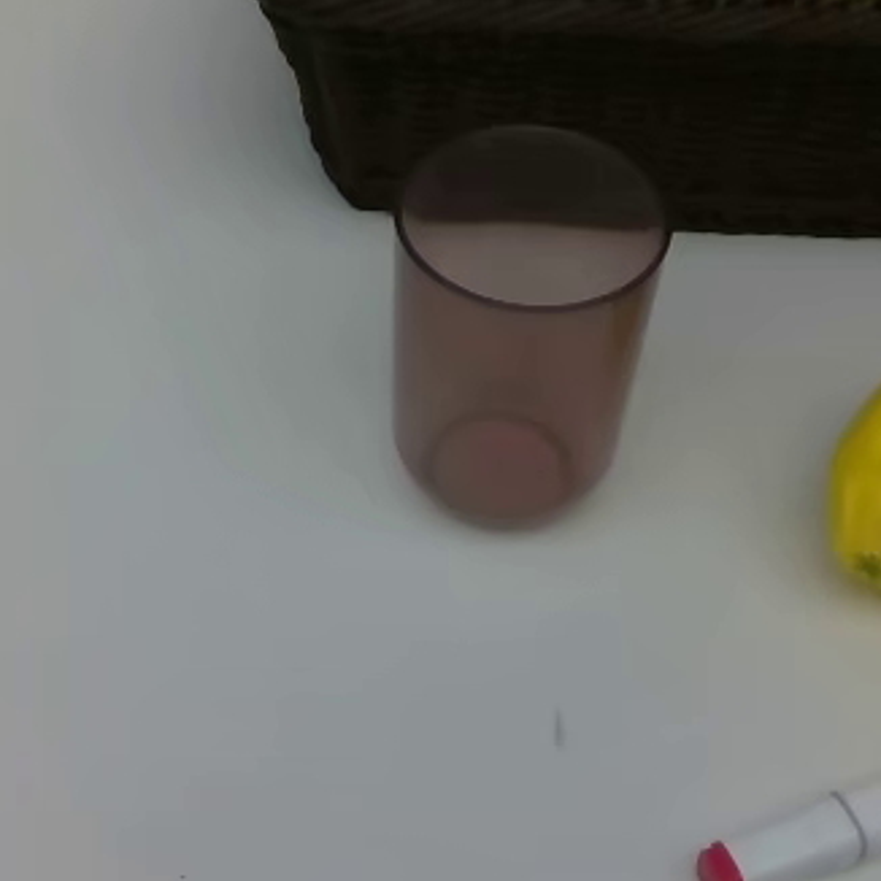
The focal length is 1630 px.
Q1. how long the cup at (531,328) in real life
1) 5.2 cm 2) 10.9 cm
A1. 2

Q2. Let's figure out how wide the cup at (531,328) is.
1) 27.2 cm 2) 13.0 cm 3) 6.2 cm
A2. 3

